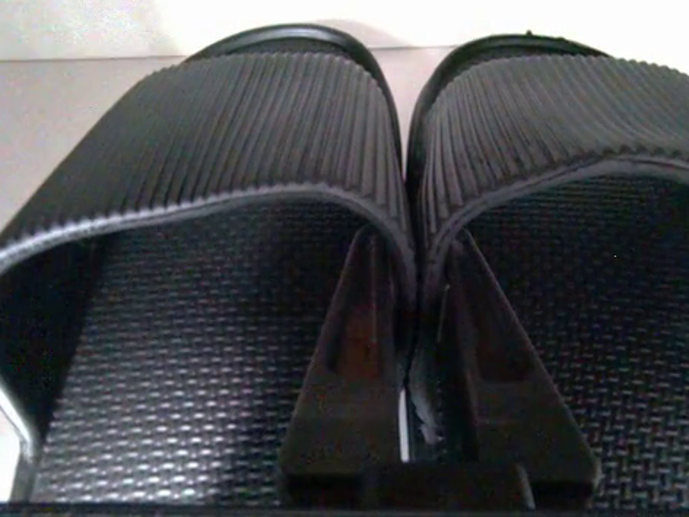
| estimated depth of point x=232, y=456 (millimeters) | 124 |
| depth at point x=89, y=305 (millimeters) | 144 |
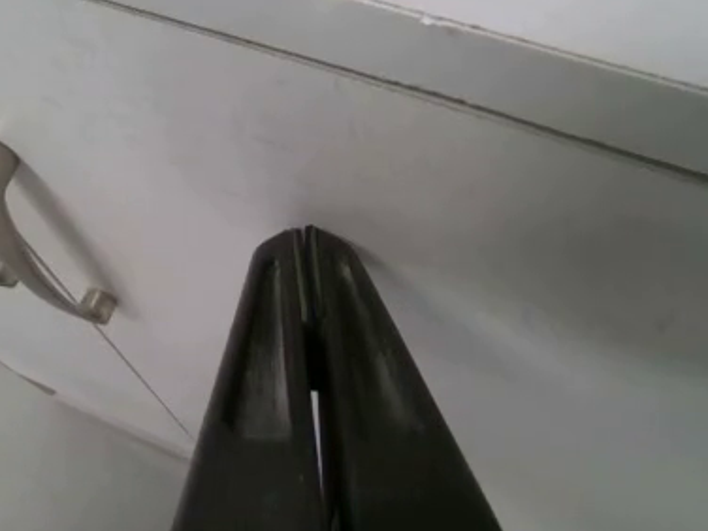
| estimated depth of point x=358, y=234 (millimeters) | 126 |
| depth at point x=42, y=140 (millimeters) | 143 |
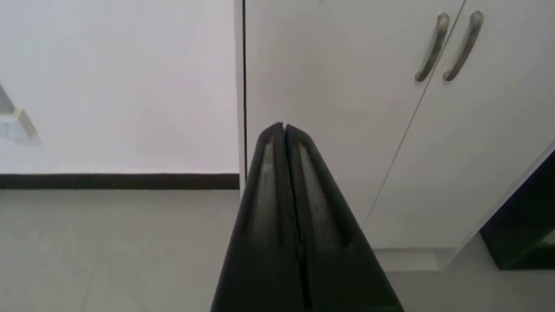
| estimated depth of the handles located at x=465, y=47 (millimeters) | 514 |
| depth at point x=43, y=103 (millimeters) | 938 |
